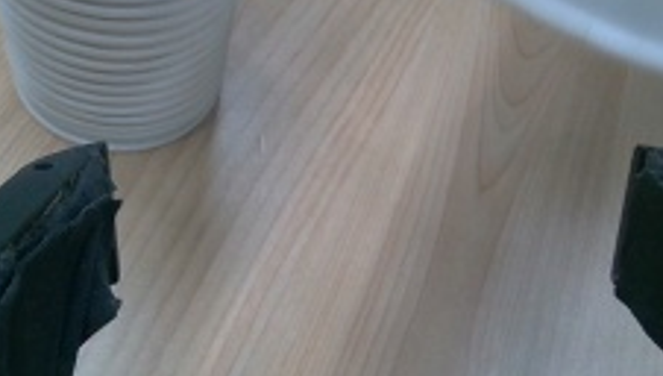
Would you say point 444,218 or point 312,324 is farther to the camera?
point 444,218

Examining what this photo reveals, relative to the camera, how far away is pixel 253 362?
18.8 cm

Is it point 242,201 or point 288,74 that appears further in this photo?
point 288,74

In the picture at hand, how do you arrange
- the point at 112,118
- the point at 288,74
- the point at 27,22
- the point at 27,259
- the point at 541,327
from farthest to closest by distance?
the point at 288,74 → the point at 541,327 → the point at 112,118 → the point at 27,22 → the point at 27,259

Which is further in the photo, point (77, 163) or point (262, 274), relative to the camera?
point (262, 274)

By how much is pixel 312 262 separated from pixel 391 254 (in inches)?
1.10

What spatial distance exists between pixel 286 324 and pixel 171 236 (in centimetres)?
4.5

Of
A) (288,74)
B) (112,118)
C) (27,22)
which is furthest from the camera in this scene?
(288,74)

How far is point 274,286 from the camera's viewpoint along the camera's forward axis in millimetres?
201

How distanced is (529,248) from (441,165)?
43mm

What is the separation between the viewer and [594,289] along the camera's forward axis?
0.23 meters

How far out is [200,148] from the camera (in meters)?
0.22

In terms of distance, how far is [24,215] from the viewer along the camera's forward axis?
0.241 ft

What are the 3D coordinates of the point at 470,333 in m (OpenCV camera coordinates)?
(0.045, 0.047, 0.211)

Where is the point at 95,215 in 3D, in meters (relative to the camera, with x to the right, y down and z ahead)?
(-0.032, 0.004, 0.084)

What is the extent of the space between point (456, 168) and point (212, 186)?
9.2 centimetres

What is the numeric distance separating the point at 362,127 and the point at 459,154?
3.9 cm

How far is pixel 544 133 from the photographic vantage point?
0.26m

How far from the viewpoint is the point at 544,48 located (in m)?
0.29

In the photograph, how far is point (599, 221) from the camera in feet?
0.81

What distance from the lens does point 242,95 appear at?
232mm

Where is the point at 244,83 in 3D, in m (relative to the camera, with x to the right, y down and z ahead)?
(-0.032, -0.039, 0.235)
